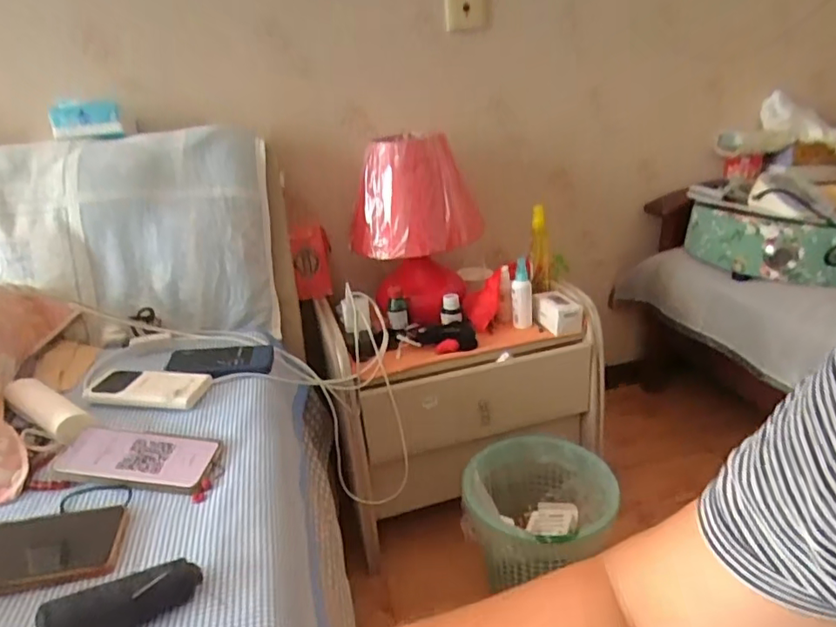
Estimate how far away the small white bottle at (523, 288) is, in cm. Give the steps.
Endpoints: (519, 257), (523, 329)
Actual size ~ 13.9 cm
Size in the image = sqrt((523 - 519)**2 + (329 - 257)**2) = 72 px
Focal length ~ 550 px
Distance = focal length * actual size / size in the image = 550 * 13.9 / 72 = 106.2 cm
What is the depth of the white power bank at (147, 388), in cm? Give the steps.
Endpoints: (89, 384), (205, 393)
Actual size ~ 15.3 cm
Size in the image = sqrt((205 - 89)**2 + (393 - 384)**2) = 116 px
Distance = focal length * actual size / size in the image = 550 * 15.3 / 116 = 72.5 cm
